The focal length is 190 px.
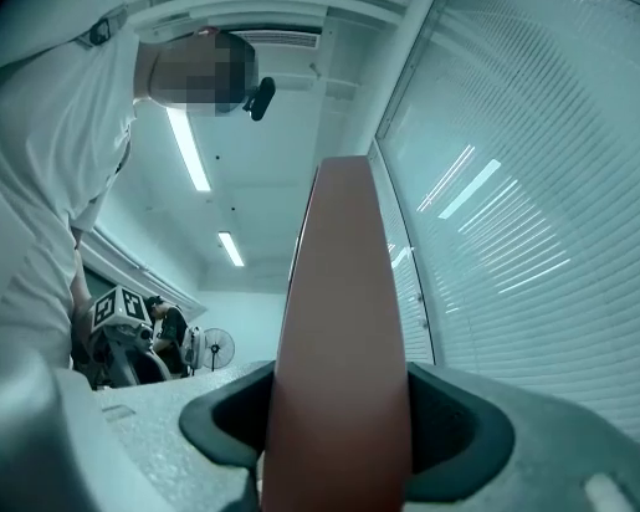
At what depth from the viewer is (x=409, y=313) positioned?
0.712m

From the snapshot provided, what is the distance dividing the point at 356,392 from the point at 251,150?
285.5 cm

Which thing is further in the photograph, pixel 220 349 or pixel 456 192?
pixel 220 349

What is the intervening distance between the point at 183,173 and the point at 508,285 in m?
3.581

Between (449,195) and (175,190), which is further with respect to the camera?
(175,190)

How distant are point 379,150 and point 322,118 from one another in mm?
1296

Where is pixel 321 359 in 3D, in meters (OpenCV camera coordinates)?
(0.000, 0.046, 0.076)

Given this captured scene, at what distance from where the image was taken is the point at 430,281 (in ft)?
2.129

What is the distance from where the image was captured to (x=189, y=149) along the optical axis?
1.725 metres

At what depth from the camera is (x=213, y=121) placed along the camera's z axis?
1.949m

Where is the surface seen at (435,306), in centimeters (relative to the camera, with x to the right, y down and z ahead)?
(43.1, 18.6, 60.6)

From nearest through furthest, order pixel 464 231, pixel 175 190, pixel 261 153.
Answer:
pixel 464 231 < pixel 261 153 < pixel 175 190

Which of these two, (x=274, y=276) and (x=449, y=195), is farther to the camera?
(x=274, y=276)

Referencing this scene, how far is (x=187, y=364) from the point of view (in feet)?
4.568

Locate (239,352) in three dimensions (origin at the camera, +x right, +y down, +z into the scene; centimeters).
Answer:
(-185.2, 210.9, 377.4)

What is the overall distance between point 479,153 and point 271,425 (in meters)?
0.746

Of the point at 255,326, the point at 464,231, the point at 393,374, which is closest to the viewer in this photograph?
the point at 393,374

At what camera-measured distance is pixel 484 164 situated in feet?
1.369

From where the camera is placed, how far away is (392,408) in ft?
0.194

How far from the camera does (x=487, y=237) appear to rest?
0.412 meters

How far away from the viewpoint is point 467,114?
45.3 centimetres

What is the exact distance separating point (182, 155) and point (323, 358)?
260.4 cm

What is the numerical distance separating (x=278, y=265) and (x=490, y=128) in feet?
15.341
